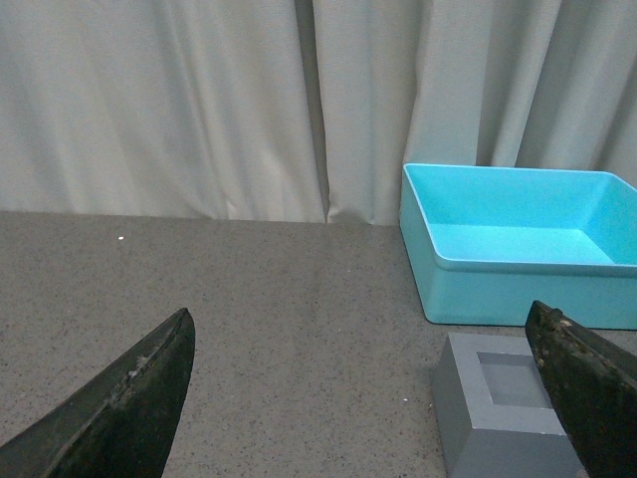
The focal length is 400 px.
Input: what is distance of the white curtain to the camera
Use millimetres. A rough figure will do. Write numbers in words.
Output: Five hundred sixty-six millimetres
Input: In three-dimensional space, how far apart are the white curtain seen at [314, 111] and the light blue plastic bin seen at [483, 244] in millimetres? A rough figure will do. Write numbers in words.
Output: Three hundred twenty-six millimetres
